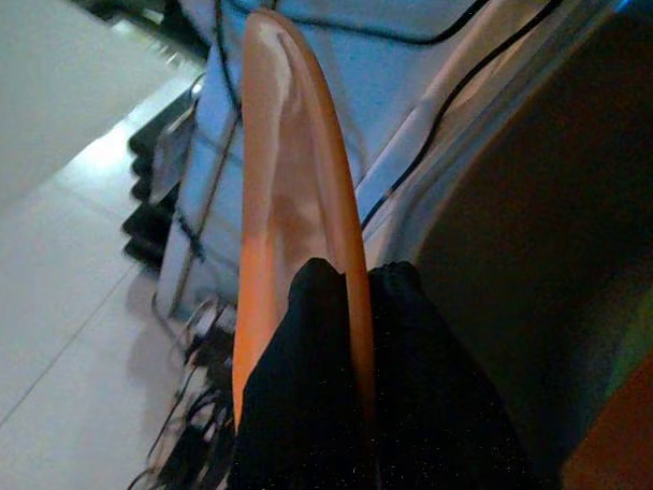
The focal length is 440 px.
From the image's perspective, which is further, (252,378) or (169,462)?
(169,462)

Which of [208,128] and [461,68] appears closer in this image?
[461,68]

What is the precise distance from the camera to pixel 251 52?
6.80 inches

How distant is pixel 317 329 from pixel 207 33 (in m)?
0.404

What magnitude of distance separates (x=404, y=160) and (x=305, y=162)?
31.1cm

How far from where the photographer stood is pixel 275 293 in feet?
0.646

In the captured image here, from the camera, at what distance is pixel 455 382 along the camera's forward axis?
0.062 m

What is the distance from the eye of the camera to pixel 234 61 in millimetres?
382

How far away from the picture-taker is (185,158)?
530mm

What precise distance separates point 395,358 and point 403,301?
0.038ft

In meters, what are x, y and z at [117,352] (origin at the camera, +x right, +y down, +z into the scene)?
(-0.426, 0.220, 0.869)

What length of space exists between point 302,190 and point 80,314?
2.935 feet

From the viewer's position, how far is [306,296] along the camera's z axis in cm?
7.7

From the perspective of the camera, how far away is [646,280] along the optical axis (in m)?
0.305

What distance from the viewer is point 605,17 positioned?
9.33 inches

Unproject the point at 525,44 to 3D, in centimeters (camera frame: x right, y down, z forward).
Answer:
(14.5, -14.5, 30.8)

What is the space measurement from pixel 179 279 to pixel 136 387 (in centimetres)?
24.7

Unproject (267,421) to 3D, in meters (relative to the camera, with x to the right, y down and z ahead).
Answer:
(-0.008, 0.025, 0.060)

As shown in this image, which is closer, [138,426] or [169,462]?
[169,462]

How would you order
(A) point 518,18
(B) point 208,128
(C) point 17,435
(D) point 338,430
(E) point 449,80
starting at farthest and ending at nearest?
(C) point 17,435 → (B) point 208,128 → (E) point 449,80 → (A) point 518,18 → (D) point 338,430

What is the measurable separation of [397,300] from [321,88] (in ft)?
0.168

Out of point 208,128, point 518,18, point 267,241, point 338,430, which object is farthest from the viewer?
point 208,128

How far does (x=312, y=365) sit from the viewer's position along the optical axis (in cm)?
6.4
